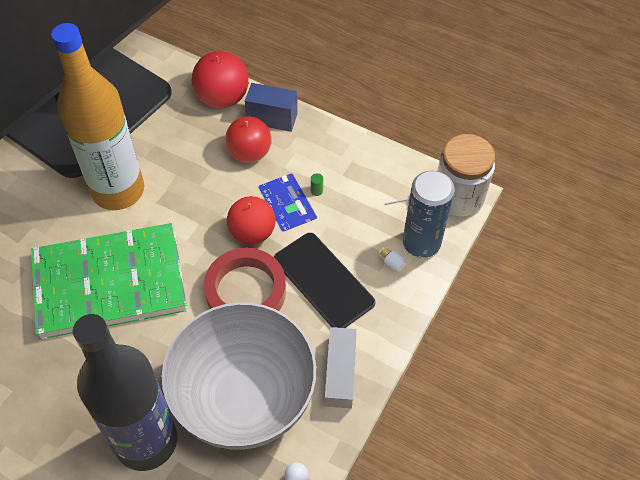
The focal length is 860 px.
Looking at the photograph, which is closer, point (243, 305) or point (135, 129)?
point (243, 305)

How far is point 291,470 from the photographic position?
97.6 cm

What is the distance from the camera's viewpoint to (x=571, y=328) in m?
1.912

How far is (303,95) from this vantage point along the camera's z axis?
2.268m

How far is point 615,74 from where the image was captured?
2.315 metres

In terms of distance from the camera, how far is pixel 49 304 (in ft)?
3.601

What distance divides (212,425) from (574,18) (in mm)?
1851

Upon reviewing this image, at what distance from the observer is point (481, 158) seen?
3.675ft

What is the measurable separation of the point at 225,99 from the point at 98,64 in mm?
229

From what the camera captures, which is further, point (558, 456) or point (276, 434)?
point (558, 456)

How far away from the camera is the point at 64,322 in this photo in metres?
1.084

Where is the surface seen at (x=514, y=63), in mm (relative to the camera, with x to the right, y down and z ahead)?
(531, -482, 2334)

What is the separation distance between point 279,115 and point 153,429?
519mm

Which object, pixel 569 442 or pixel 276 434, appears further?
pixel 569 442

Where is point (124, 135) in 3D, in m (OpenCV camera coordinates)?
(-0.251, -0.134, 1.096)

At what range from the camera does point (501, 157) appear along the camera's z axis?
2.164 metres

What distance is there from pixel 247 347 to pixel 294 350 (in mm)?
66
